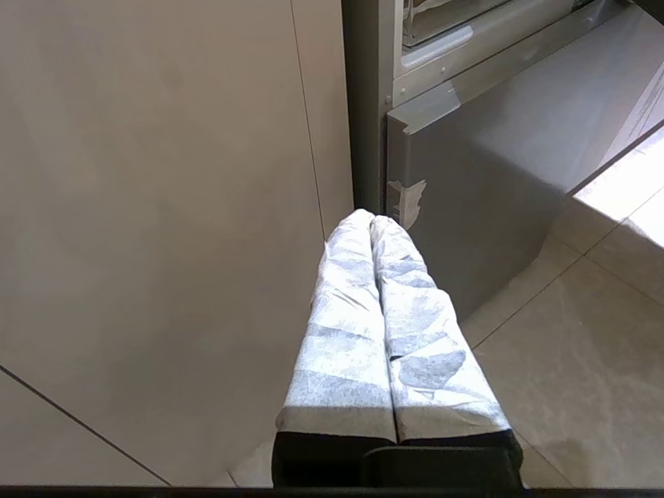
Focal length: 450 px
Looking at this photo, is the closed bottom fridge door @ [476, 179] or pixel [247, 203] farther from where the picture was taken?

the closed bottom fridge door @ [476, 179]

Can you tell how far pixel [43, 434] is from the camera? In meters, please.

approx. 0.631 meters

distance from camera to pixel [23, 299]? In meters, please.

approx. 0.489 meters

